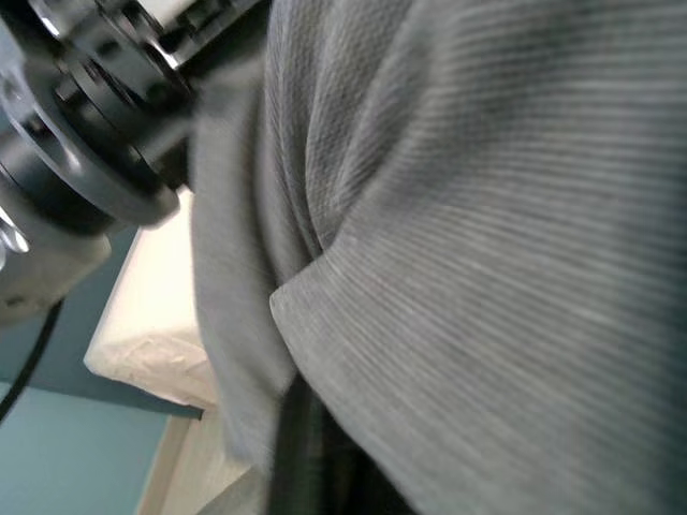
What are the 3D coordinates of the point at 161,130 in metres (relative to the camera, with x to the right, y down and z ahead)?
(-0.049, -0.033, 0.117)

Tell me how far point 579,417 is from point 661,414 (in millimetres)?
12

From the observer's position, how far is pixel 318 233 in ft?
0.260

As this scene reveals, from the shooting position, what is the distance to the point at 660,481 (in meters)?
0.072

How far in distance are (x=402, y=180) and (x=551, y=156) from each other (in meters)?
0.020

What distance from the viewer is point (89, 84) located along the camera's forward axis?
0.112m

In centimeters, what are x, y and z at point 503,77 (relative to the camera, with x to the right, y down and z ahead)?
(2.2, -2.4, 6.0)

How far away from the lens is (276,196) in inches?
3.60

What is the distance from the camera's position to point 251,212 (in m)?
0.095

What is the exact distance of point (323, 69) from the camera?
6.9 cm

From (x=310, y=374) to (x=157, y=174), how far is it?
0.278 feet

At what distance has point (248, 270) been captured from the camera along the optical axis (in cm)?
9.5

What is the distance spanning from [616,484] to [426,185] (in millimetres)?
60

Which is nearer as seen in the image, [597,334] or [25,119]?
[597,334]

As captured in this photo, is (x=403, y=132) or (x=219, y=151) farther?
(x=219, y=151)

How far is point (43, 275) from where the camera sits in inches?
5.76

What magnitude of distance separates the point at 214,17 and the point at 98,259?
8.9cm

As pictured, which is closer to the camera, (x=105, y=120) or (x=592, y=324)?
(x=592, y=324)

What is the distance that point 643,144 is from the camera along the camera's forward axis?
52 millimetres

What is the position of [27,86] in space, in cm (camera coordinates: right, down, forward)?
(-7.8, -4.1, 10.8)
